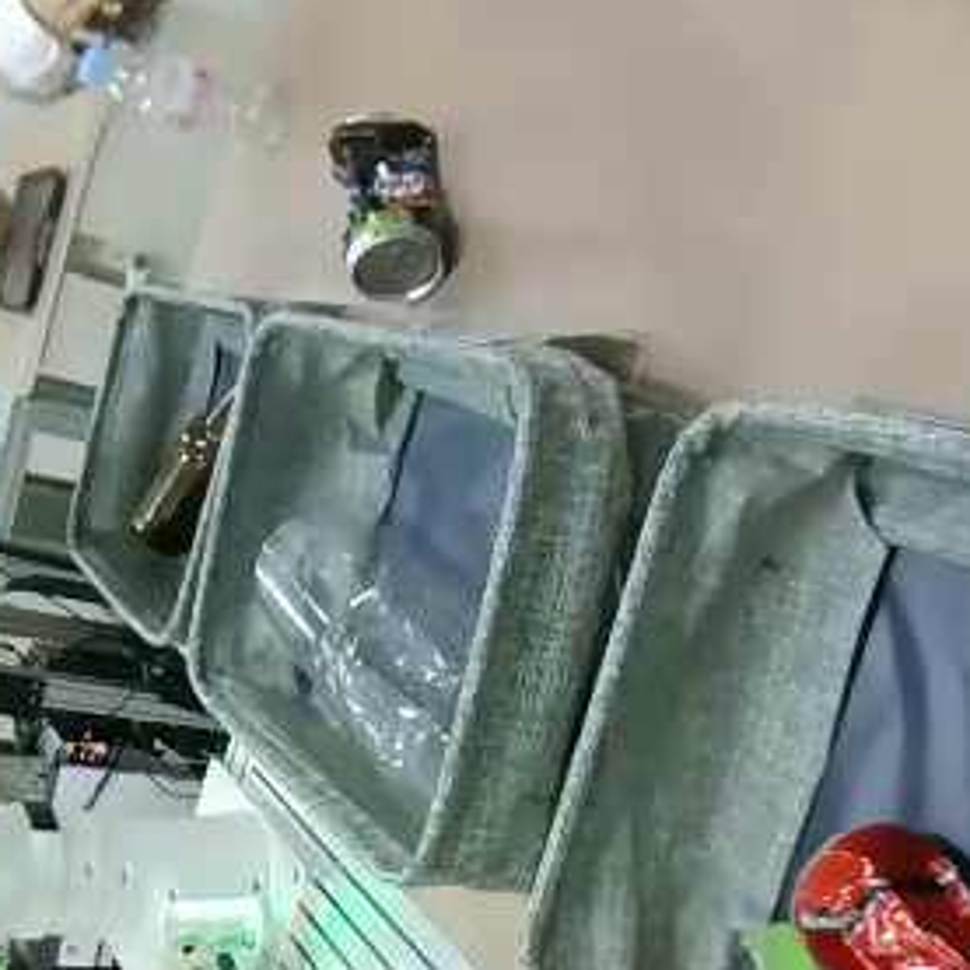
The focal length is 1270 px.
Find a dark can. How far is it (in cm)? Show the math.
Pixel: (397, 243)
Opposite edges: (353, 215), (446, 202)
Apparent size = √((446 − 353)² + (215 − 202)²) = 94 px
Actual size ≈ 5.7 cm
Distance from the camera = focal length × actual size / apparent size = 1270 × 5.7 / 94 = 77.0 cm
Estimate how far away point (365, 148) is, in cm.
74.6
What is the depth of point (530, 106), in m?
0.67
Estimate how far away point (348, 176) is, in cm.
74.9
